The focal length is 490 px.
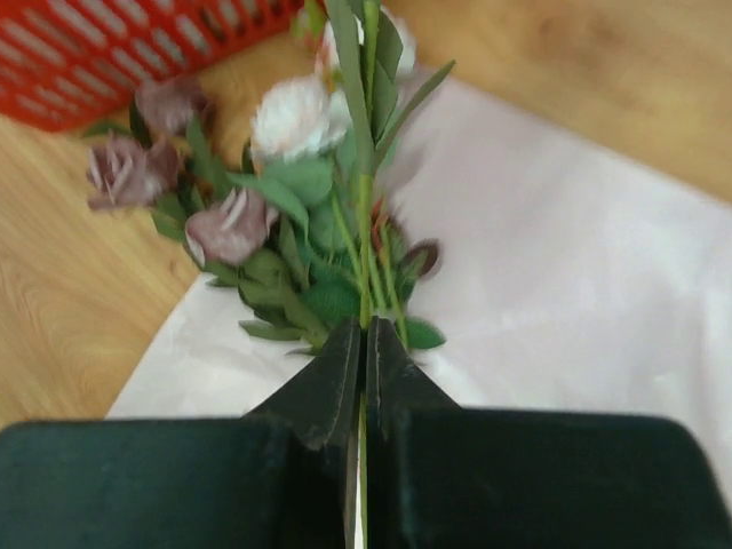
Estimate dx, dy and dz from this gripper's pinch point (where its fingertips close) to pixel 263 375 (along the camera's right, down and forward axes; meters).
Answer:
(-0.058, 0.046, 0.159)

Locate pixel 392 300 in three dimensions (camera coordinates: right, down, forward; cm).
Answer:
(1.6, 1.5, 29.2)

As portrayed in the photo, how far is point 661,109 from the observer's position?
305 mm

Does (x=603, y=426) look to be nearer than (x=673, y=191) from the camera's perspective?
Yes

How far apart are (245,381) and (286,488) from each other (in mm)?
284

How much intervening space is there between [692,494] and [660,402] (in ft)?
0.94

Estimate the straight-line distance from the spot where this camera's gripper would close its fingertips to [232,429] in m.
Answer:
0.12

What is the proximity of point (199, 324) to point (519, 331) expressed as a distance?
203mm

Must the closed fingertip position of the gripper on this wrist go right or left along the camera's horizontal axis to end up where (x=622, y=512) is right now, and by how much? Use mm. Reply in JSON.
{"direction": "right", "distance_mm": 23}

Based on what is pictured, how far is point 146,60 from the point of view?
323mm

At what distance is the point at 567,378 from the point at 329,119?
0.658 ft

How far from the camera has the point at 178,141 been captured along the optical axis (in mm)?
344

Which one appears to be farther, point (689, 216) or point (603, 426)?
point (689, 216)

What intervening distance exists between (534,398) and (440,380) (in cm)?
5.4

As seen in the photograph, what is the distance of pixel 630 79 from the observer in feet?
1.02

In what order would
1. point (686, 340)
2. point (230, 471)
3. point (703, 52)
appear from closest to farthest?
point (230, 471), point (686, 340), point (703, 52)

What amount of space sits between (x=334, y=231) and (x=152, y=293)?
14.1cm

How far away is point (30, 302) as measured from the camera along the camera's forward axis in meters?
0.35

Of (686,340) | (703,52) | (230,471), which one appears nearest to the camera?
(230,471)

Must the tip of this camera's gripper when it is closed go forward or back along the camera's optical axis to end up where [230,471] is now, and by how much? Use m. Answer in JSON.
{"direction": "back", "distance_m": 0.117}

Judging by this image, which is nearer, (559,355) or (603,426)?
(603,426)

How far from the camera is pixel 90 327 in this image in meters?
0.34

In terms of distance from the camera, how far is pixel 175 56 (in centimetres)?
33.0

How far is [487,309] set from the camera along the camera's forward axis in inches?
11.67

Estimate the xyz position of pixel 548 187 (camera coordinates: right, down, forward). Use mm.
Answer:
(114, -55, 306)

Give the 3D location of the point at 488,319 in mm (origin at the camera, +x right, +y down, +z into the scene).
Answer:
(74, 27, 295)

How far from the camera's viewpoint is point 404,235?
12.35 inches
